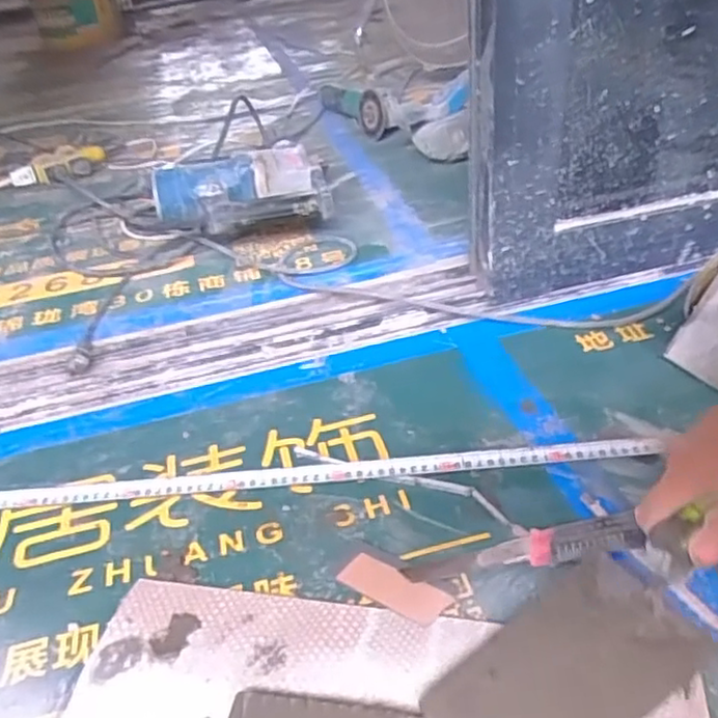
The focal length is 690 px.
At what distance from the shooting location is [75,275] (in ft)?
3.110

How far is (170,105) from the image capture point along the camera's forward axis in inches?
63.15

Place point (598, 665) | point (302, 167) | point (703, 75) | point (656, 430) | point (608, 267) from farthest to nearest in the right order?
point (302, 167), point (608, 267), point (703, 75), point (656, 430), point (598, 665)

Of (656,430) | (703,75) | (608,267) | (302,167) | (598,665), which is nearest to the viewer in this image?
(598,665)

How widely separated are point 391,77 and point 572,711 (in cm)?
144.9

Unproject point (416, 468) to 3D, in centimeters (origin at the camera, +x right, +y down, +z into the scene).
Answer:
(5.3, 10.0, 62.9)

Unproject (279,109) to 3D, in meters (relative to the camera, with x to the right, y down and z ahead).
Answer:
(-0.168, -0.529, 1.460)

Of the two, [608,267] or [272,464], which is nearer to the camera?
[272,464]

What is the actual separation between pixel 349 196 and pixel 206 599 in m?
0.721

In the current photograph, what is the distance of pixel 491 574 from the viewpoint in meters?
0.534

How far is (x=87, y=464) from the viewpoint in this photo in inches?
27.02

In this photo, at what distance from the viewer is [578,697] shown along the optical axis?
1.397ft

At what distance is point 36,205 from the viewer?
116.5 cm

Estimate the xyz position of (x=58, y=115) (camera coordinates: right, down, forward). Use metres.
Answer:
(-0.694, -0.562, 1.591)

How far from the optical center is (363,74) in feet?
5.357

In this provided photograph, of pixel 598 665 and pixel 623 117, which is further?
pixel 623 117

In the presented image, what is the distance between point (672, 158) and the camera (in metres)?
0.799

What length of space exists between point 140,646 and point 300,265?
0.536 m

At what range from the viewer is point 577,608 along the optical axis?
18.25 inches

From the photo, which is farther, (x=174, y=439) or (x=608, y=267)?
(x=608, y=267)

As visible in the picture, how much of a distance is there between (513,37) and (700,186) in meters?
0.327

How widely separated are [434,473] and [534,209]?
0.340 m

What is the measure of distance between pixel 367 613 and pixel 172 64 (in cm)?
178.4
